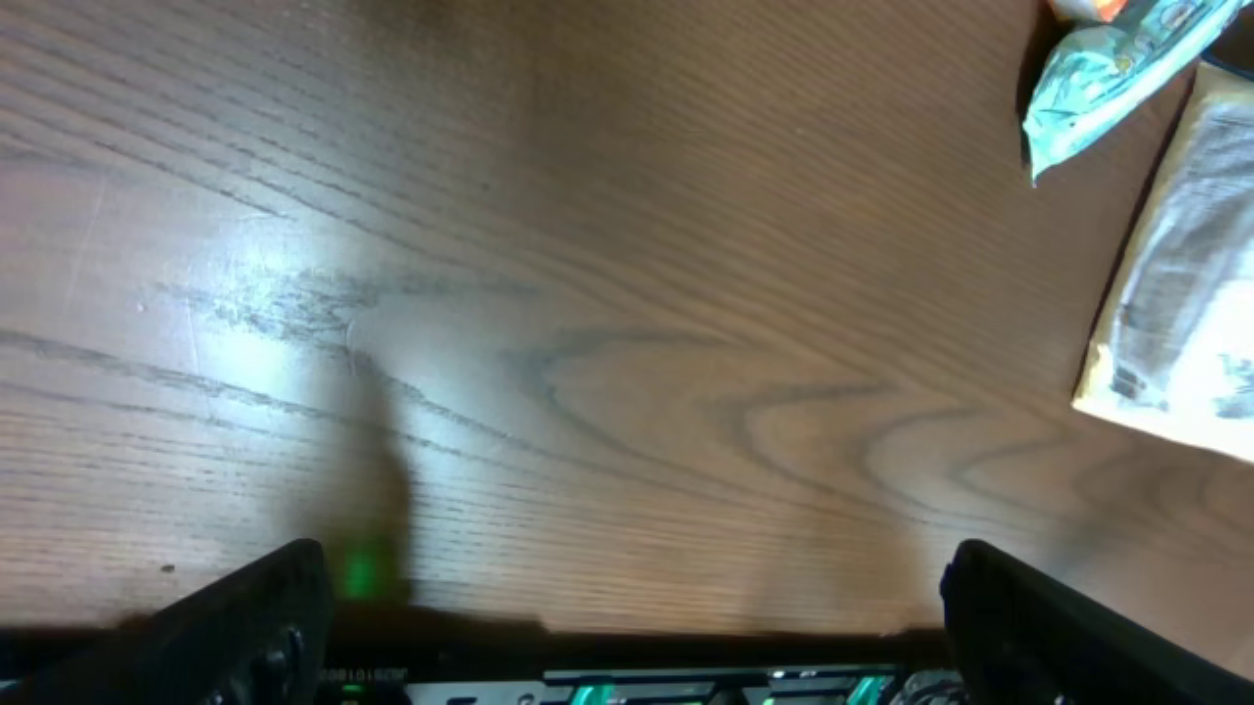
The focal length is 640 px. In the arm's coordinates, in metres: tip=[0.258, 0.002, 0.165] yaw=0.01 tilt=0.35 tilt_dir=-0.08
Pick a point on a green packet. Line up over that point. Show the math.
Green packet: at (1117, 59)
Going straight down, the gripper lands at: (469, 235)
Error right in the picture ≈ 0.276 m
Error up in the picture ≈ 0.062 m
Picture right, in the arm's axes = (cos(yaw), sin(yaw)) = (cos(0.01), sin(0.01)) = (1.000, 0.010)
Picture up, in the arm's axes = (-sin(yaw), cos(yaw)) = (-0.010, 1.000)
Move = error right * picture right + error up * picture up = 0.276 * (1.000, 0.010) + 0.062 * (-0.010, 1.000) = (0.275, 0.065) m
Goal = tip + move = (0.258, 0.002) + (0.275, 0.065) = (0.533, 0.067) m
Distance to move = sqrt(0.275^2 + 0.065^2) = 0.283 m
Lined up before the move (within 0.02 m)? 0.283 >= 0.02, so no
